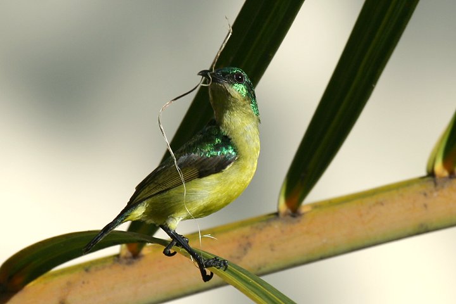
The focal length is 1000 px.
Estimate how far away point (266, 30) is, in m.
0.369
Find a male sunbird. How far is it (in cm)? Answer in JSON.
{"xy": [201, 168], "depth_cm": 39.6}
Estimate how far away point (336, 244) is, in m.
0.375
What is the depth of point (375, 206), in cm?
37.6
